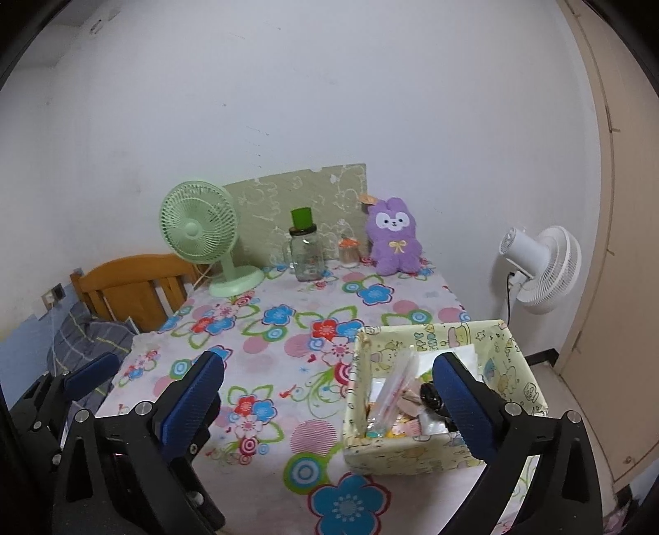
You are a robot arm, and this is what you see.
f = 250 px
In terms of distance to the camera, between the pale yellow fabric bin @ (432, 450) and the purple plush rabbit @ (392, 236) the larger belongs to the purple plush rabbit.
The physical width of the purple plush rabbit @ (392, 236) comes out to 13 cm.
